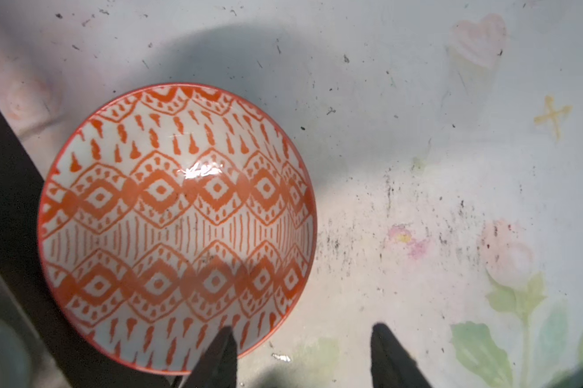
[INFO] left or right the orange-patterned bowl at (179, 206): left
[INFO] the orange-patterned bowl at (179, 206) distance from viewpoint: 17cm
